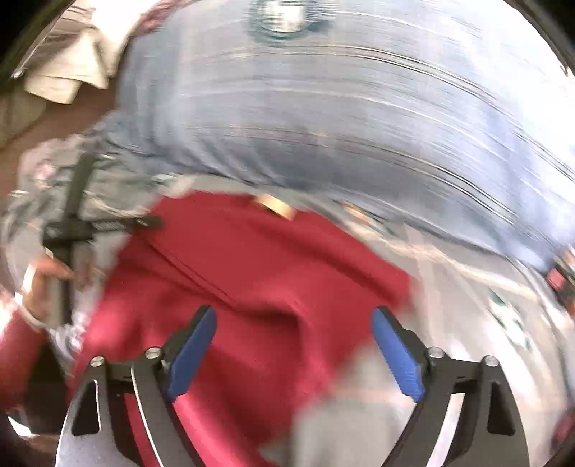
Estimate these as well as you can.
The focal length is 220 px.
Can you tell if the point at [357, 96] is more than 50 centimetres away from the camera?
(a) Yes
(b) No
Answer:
b
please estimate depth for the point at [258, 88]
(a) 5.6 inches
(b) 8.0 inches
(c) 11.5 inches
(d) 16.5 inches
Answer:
c
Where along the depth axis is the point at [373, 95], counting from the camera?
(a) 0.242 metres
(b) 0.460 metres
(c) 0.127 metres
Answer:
a
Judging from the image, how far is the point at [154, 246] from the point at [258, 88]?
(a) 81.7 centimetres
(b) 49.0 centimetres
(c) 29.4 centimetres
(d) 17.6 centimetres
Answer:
c
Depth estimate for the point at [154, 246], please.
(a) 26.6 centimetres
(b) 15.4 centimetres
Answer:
a
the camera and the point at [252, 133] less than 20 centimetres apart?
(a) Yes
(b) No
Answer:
b
